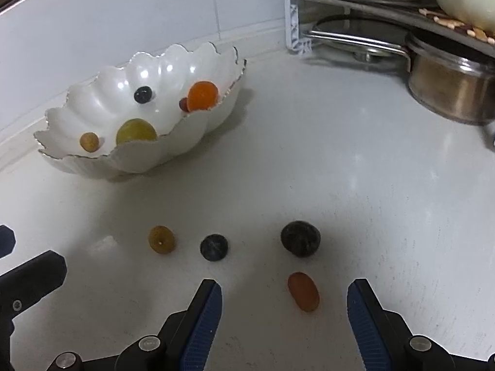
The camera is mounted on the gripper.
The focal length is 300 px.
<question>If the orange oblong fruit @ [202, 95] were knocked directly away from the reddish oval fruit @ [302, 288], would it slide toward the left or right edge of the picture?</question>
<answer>left</answer>
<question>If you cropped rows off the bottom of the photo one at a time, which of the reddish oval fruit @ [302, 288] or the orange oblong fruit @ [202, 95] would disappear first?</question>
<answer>the reddish oval fruit</answer>
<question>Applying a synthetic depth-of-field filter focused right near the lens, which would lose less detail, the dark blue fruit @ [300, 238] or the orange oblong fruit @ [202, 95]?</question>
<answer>the dark blue fruit</answer>
